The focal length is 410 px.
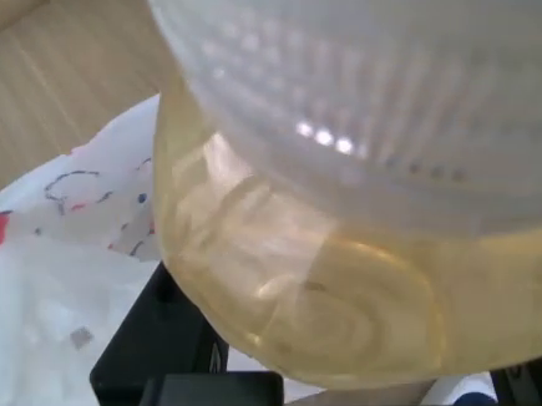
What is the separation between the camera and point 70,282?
242mm

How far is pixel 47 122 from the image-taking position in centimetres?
40.0

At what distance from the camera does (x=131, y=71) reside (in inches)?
15.97

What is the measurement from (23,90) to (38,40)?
7.1cm

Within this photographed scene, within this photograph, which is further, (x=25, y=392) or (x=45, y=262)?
(x=45, y=262)

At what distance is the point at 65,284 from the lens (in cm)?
23.9

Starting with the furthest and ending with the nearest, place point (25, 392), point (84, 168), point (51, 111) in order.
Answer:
point (51, 111), point (84, 168), point (25, 392)

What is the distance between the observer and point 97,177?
236 millimetres

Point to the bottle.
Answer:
[409,274]

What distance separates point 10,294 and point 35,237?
0.122ft

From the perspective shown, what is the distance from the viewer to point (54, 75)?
428 mm

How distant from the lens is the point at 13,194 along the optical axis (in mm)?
233

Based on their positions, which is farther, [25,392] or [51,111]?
[51,111]

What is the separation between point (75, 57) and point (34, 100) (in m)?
0.06

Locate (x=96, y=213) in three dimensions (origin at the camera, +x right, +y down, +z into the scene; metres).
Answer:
(-0.107, 0.006, 0.261)

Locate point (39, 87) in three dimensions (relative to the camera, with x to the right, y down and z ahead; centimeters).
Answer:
(-23.0, -11.5, 42.5)

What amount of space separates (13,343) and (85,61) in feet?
1.03

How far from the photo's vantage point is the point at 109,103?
39.2 centimetres
